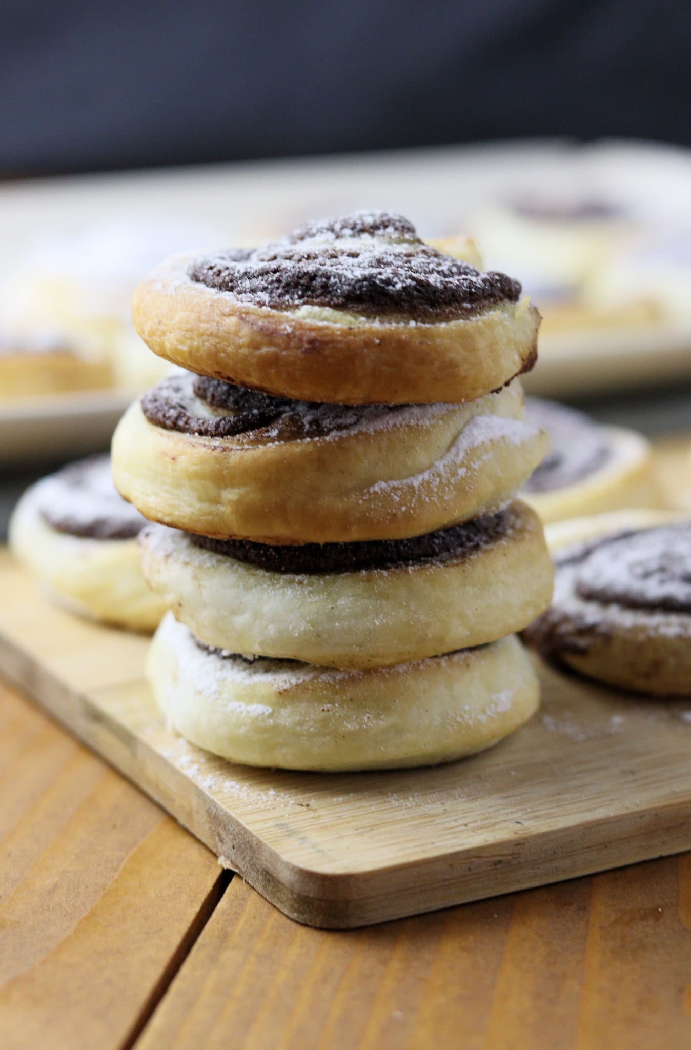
(1) how long the spiral pastry swirl at (x=340, y=318) in real life
Round it.
Solution: About 0.07 m.
(2) I'm trying to tell which is farther from the camera, the blurred background pastry at (x=85, y=546) or the spiral pastry swirl at (x=340, y=318).
Solution: The blurred background pastry.
(3) Guess the length of the chocolate swirl filling at (x=358, y=272). Round it.
Solution: About 0.06 m.
